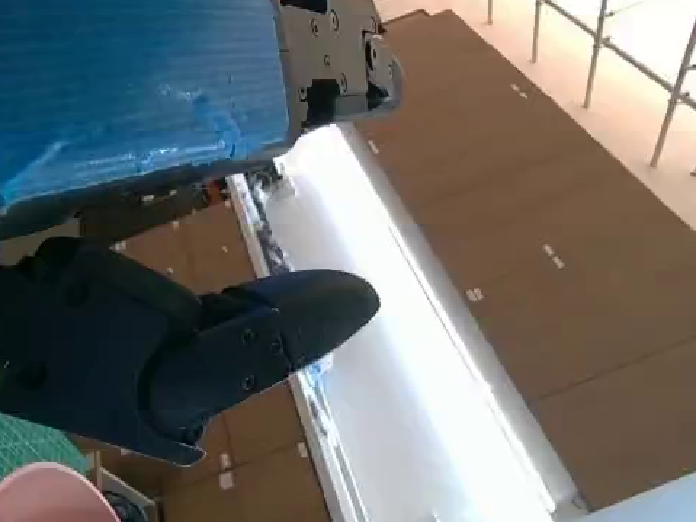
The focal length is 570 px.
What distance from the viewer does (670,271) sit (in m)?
2.02

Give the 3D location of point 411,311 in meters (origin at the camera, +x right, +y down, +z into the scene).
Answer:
(0.260, 0.211, 2.385)

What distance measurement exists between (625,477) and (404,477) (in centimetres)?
67.1

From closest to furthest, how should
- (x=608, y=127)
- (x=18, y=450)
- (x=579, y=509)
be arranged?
(x=18, y=450), (x=579, y=509), (x=608, y=127)

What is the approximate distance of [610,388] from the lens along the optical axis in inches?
70.67

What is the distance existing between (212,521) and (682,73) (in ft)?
9.42

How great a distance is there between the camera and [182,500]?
73.23 inches

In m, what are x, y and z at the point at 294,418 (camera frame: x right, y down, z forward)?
(-0.192, 0.557, 2.001)

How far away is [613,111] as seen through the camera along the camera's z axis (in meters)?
3.08

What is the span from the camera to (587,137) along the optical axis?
254.4cm

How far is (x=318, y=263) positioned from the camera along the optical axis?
109.12 inches

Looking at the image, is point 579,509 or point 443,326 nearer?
point 579,509

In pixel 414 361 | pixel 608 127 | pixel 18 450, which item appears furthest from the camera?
pixel 608 127

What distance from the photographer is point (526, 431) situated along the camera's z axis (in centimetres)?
182.3

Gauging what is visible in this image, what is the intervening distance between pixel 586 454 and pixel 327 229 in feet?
5.38

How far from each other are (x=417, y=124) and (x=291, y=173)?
838 mm

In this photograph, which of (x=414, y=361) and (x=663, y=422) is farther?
(x=414, y=361)

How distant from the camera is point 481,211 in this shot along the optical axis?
240.8 cm

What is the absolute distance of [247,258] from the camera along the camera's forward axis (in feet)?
8.29

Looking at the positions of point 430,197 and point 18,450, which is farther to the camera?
point 430,197

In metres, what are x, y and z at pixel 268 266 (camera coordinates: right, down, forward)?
(-0.388, 0.028, 2.731)

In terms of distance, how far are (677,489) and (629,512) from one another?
0.08 m

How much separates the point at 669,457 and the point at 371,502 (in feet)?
2.95
